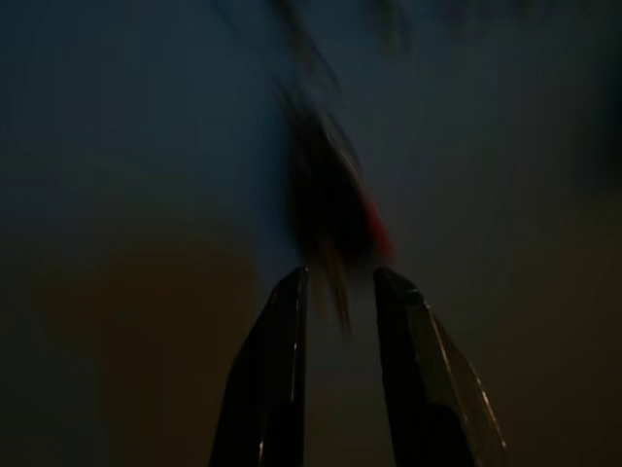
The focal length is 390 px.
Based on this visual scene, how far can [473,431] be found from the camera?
0.206 ft

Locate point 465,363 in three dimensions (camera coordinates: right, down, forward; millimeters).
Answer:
(29, 24, 75)

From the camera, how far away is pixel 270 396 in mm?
69

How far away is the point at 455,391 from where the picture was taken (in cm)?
6.8

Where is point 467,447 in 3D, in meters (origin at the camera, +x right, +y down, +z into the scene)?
(0.025, 0.033, 0.062)

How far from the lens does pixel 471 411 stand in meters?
0.07

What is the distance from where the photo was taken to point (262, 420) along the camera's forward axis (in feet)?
0.22

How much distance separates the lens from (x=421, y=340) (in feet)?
0.25

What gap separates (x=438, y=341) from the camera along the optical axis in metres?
0.08

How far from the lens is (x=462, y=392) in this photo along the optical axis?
68mm

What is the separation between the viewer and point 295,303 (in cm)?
8.9
